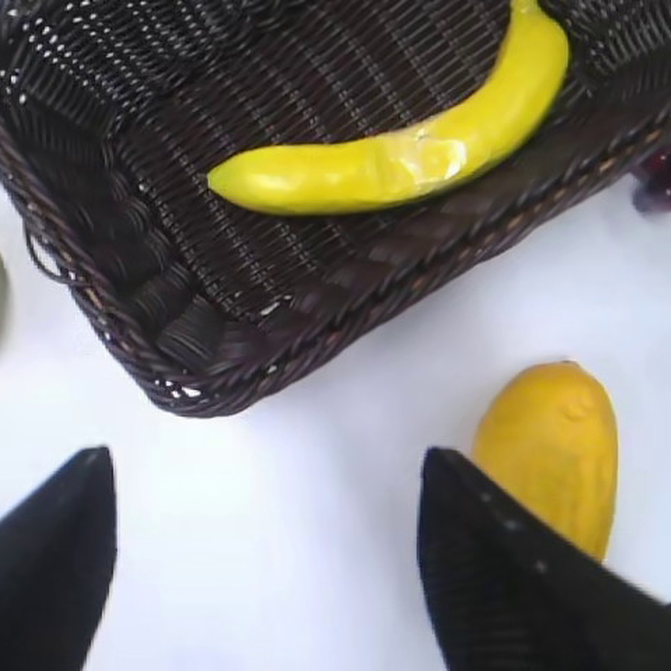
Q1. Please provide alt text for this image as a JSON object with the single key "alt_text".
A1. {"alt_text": "A banana in a dark wicker basket, with a yellow-orange oval object nearby on a white surface and dark gripper fingers in the foreground."}

Q2. Give the straight-line distance between the banana at pixel 406,148 and the tool tip. Report lengths in mm.
A2. Approximately 235 millimeters.

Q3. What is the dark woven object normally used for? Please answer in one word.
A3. Storage

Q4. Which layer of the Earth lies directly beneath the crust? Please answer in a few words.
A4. The mantle

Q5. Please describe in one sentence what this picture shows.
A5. A yellow banana lies in a dark woven basket on a white surface, with a yellow-orange, oval, fruit-like object outside it and two dark gripper fingers at the lower edge.

